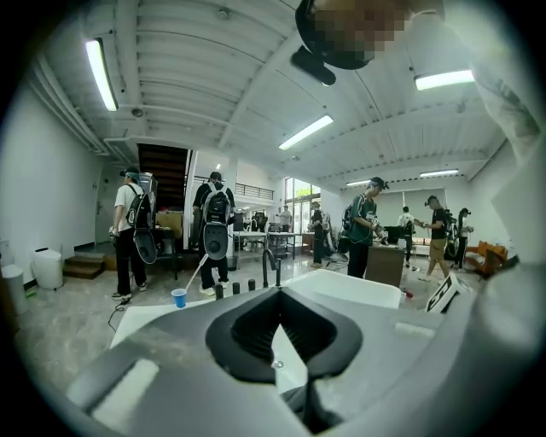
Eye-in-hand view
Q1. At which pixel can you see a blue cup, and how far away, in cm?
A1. 178,297, 48 cm

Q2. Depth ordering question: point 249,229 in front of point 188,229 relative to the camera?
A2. Nope.

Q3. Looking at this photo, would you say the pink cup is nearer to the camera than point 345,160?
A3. Not in view.

